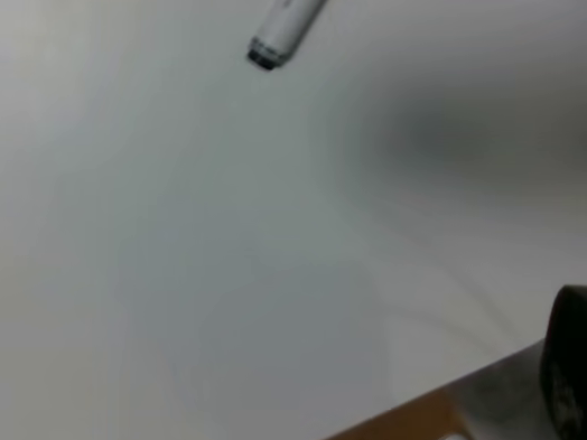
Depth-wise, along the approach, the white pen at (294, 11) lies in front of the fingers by 17.9 cm.
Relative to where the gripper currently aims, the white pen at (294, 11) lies 2.2 cm to the right and 3.1 cm up.
